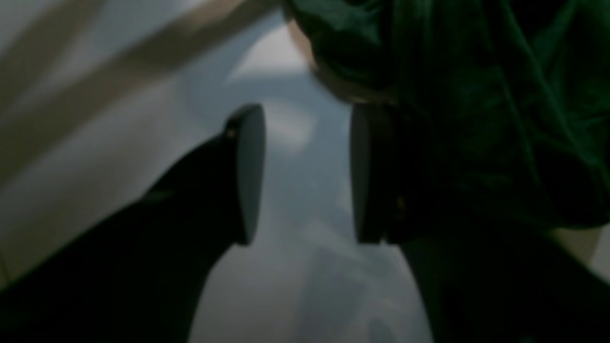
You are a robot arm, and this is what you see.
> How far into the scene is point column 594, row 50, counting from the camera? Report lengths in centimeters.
18.0
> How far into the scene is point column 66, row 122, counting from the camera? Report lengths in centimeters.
23.2
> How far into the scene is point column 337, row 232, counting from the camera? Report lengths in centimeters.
18.6
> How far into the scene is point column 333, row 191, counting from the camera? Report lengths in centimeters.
19.4
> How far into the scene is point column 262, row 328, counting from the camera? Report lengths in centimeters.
17.5
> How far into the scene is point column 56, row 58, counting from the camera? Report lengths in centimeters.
25.3
